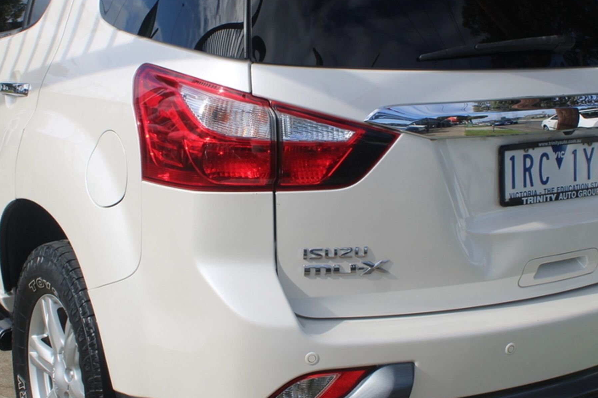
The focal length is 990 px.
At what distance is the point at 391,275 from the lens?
7.85 ft

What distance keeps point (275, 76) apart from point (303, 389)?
0.75 m

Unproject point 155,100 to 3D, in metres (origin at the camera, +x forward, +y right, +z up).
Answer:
(2.41, -0.35, 0.24)

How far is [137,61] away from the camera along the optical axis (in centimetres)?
253

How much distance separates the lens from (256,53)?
2329 mm

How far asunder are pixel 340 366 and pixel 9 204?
137cm

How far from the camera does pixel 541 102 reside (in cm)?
251

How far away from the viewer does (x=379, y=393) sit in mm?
2344

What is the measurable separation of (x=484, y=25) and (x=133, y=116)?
93 cm

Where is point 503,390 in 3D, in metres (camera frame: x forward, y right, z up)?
(2.51, 0.52, -0.49)

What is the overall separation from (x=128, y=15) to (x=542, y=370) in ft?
4.75

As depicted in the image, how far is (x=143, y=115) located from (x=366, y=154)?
56cm

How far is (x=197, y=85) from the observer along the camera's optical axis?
234cm

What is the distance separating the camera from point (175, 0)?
2.53m

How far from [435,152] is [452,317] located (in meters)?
0.41

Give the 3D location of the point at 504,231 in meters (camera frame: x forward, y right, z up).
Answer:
(2.52, 0.53, -0.08)

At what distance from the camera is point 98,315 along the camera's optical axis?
8.44 feet

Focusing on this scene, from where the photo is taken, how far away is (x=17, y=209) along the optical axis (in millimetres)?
3168
